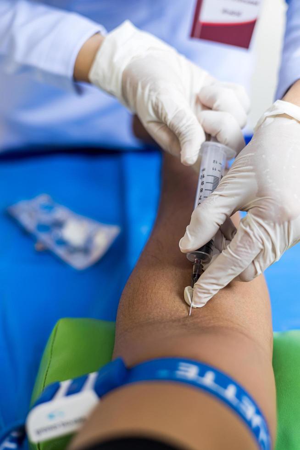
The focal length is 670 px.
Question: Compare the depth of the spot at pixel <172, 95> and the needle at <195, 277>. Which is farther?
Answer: Out of the spot at pixel <172, 95> and the needle at <195, 277>, the one further from the camera is the spot at pixel <172, 95>.

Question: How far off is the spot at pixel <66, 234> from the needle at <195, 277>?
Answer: The needle at <195, 277> and the spot at pixel <66, 234> sit about 197 mm from each other.

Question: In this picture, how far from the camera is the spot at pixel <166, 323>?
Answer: The estimated depth of the spot at pixel <166, 323> from the camera is 366 mm.

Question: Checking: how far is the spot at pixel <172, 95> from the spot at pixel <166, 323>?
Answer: The 3D distance between the spot at pixel <172, 95> and the spot at pixel <166, 323> comes to 166 mm.

